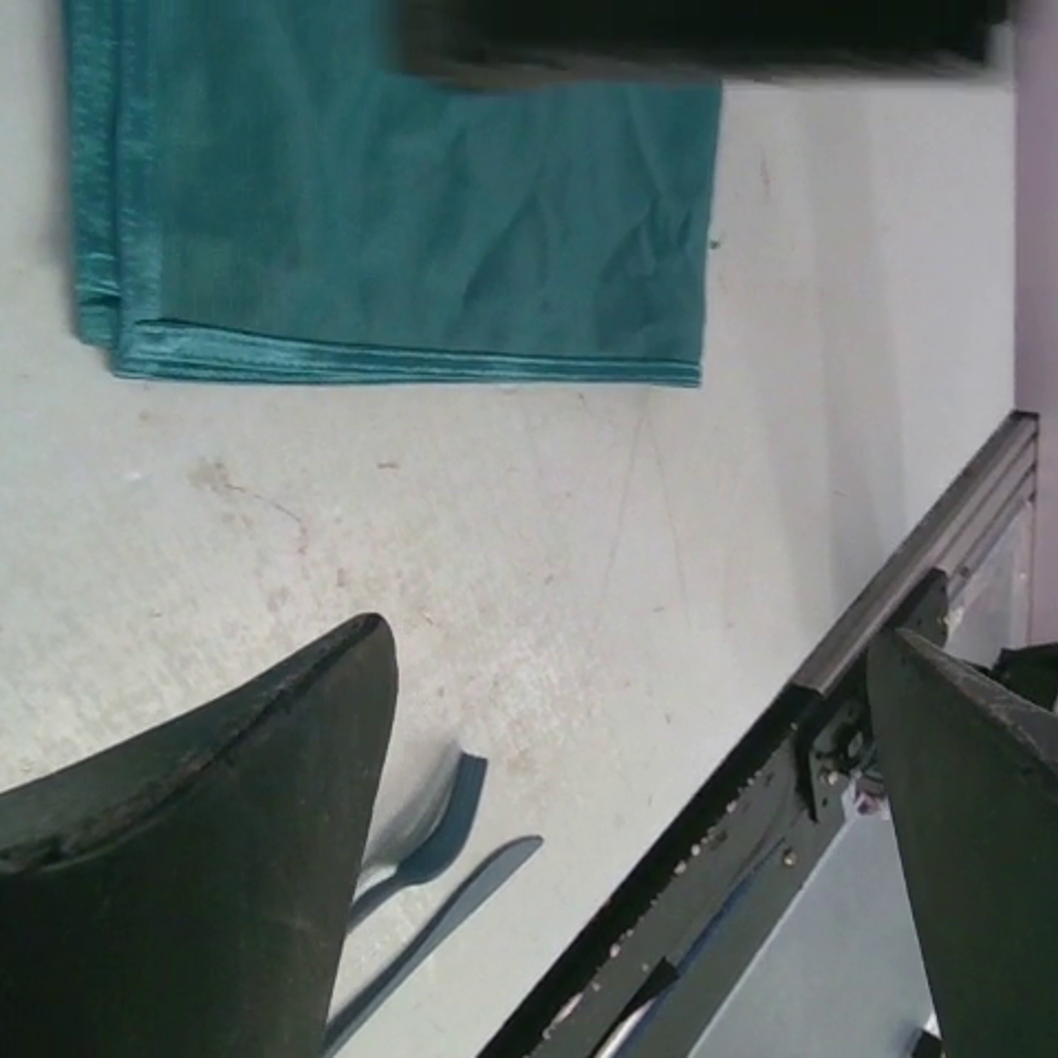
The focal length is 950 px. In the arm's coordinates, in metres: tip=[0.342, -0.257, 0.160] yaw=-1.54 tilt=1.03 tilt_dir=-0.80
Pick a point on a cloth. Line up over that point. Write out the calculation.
Cloth: pixel (347, 225)
Spot straight below the gripper: (168, 505)
Offset right in the picture ~ 0.057 m
Offset up in the picture ~ 0.070 m
Picture right, in the arm's axes = (cos(yaw), sin(yaw)) = (cos(-1.54), sin(-1.54)) = (0.031, -1.000)
Picture up, in the arm's axes = (-sin(yaw), cos(yaw)) = (1.000, 0.031)
Move = offset right * picture right + offset up * picture up = 0.057 * (0.031, -1.000) + 0.070 * (1.000, 0.031) = (0.072, -0.055) m
New position = tip + move = (0.342, -0.257) + (0.072, -0.055) = (0.414, -0.312) m
Distance to move = sqrt(0.072**2 + (-0.055)**2) = 0.091 m
Lined up already (within 0.02 m)? 0.091 >= 0.02, so no
